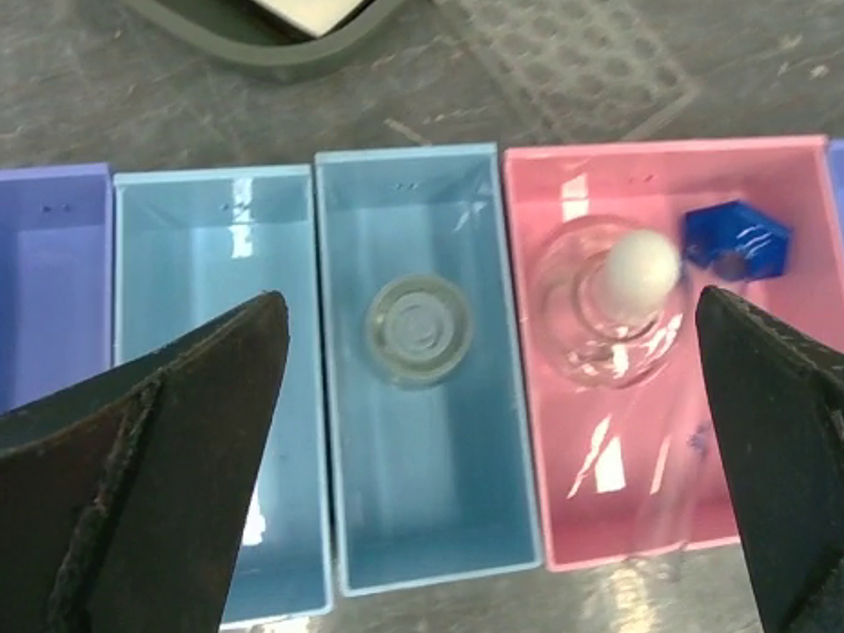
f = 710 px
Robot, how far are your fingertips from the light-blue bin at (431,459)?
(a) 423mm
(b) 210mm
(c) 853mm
b
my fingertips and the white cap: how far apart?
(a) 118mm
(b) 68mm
a
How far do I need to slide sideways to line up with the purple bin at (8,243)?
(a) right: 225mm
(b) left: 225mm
b
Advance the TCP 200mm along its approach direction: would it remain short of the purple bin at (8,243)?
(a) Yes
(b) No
b
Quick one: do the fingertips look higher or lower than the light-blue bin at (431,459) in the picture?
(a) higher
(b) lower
a
